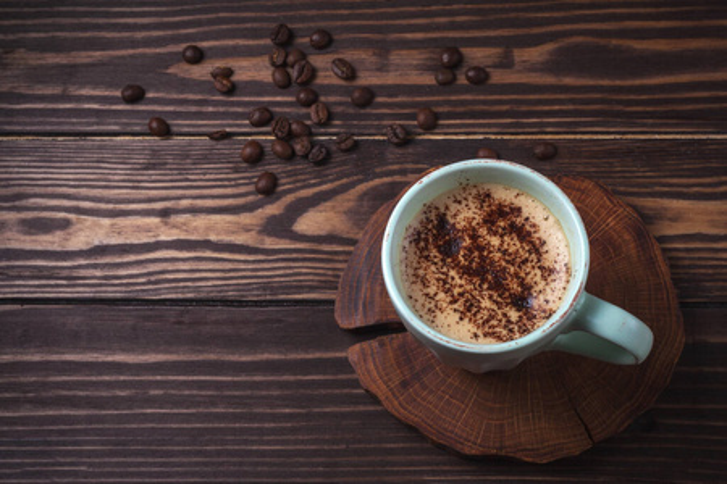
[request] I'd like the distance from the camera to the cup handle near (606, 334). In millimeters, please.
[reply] 415 mm
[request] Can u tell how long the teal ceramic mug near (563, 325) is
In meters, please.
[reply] 0.123 m
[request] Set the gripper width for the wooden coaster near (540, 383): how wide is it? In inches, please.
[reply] 6.2 in
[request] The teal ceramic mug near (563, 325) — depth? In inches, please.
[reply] 16.5 in
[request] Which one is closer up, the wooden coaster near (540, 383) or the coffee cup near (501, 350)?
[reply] the coffee cup
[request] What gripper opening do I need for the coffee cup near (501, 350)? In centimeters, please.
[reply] 9.0 cm
